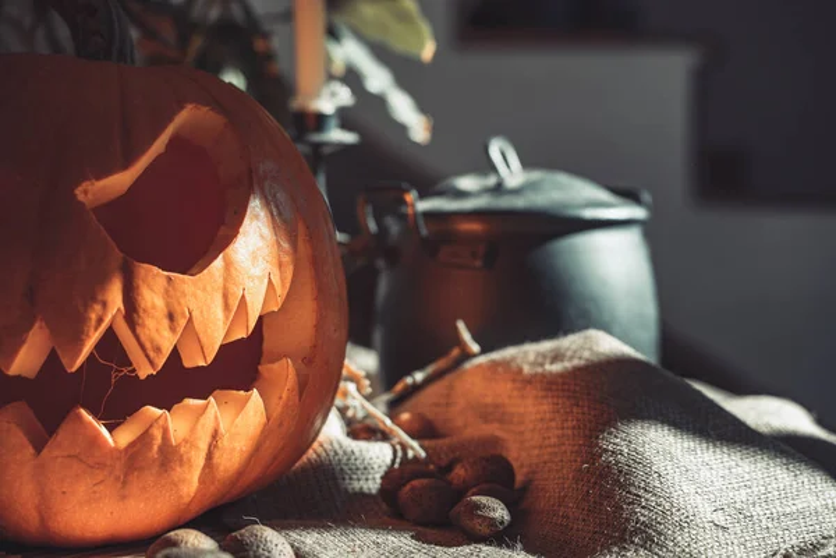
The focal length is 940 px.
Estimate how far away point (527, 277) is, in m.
1.097
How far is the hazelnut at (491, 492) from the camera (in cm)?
78.0
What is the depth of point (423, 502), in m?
0.769
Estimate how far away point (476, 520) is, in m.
0.728
